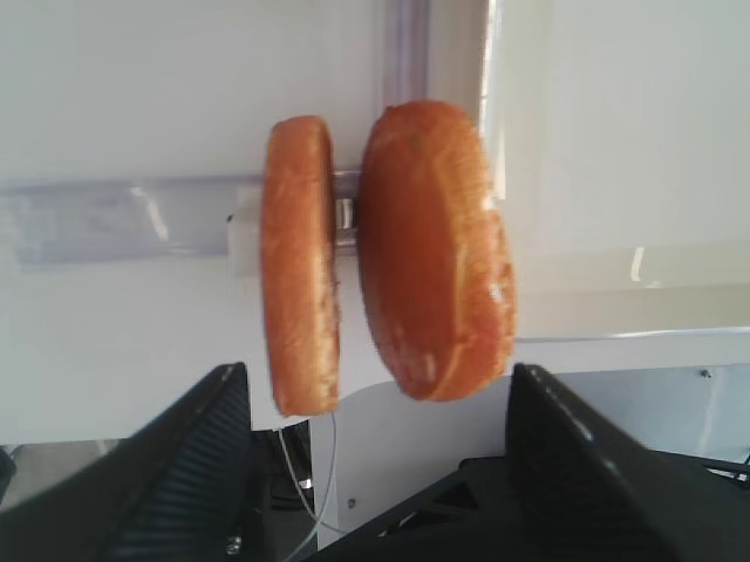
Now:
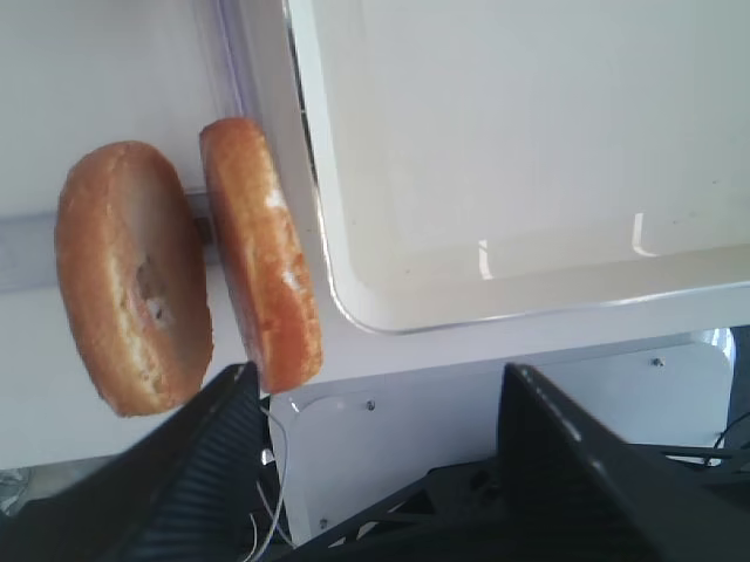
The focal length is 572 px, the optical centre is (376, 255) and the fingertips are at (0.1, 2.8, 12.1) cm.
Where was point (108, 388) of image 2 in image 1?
[286, 389]
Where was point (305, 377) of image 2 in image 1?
[473, 392]
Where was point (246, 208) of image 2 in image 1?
[462, 210]
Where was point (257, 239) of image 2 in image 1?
[470, 245]
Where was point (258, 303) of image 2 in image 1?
[457, 314]
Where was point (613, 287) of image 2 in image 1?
out of view
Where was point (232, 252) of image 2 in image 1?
[416, 252]
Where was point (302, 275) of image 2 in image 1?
[508, 288]
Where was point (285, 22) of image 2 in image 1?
[490, 16]
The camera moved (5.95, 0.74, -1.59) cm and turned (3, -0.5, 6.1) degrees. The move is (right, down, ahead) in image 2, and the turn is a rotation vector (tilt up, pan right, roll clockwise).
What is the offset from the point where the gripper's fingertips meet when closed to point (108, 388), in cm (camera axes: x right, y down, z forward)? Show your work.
In image 1: (286, 389)
Lens distortion: small
With the camera's turn undone = (286, 389) rotated by (-3, 0.5, -6.1) degrees = (306, 429)
Parallax in x = 306 - 108 = 198 px
Pixels from centre = 306 - 376 = -70 px
Depth = (focal length * move right - pixels from centre * move ahead) / parallax = (572 * 5.95 - (-70) * (-1.59)) / 198 = (3403.4 - 111.3) / 198 = 3292.1 / 198 = 16.6 cm
Right of the camera = (x - centre x) * depth / focal length = (108 - 376) * 16.6 / 572 = -7.8 cm
Down from the camera = (y - centre y) * depth / focal length = (388 - 255) * 16.6 / 572 = 3.9 cm
Offset = (right, down, depth) - fingertips = (-7.8, 3.9, 16.6) - (0.1, 2.8, 12.1) = (-7.9, 1.1, 4.5) cm
Is that point where the fingertips would close? no
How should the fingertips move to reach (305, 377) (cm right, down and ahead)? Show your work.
In image 1: (473, 392)
Lens distortion: small
With the camera's turn undone = (473, 392) rotated by (-3, 0.5, -6.1) degrees = (495, 413)
Parallax in x = 495 - 305 = 190 px
Pixels from centre = 495 - 376 = 119 px
Depth = (focal length * move right - pixels from centre * move ahead) / parallax = (572 * 5.95 - 119 * (-1.59)) / 190 = (3403.4 - (-189.21)) / 190 = 3592.61 / 190 = 18.9 cm
Right of the camera = (x - centre x) * depth / focal length = (305 - 376) * 18.9 / 572 = -2.3 cm
Down from the camera = (y - centre y) * depth / focal length = (377 - 255) * 18.9 / 572 = 4.0 cm
Offset = (right, down, depth) - fingertips = (-2.3, 4.0, 18.9) - (0.1, 2.8, 12.1) = (-2.4, 1.2, 6.8) cm
Is that point where the fingertips would close? no
